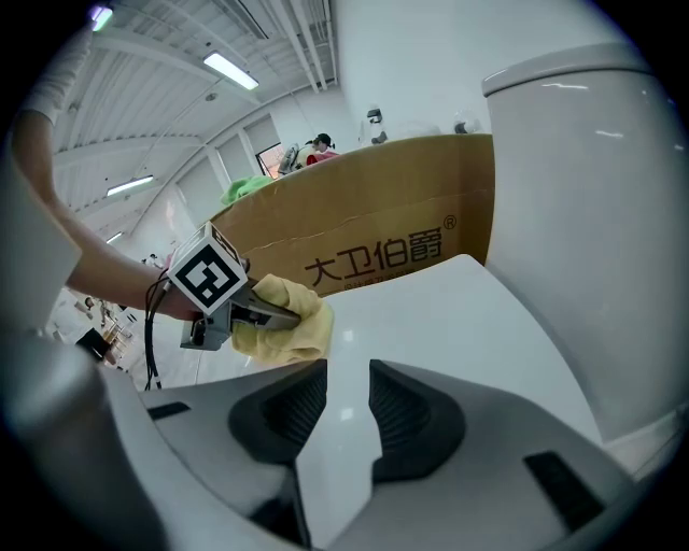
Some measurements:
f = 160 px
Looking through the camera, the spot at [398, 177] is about 274 millimetres away.
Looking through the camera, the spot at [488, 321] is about 160 millimetres away.
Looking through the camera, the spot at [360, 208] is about 315 millimetres away.
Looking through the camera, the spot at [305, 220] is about 328 millimetres away.
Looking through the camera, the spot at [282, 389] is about 66 millimetres away.
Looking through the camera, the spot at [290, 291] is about 250 millimetres away.
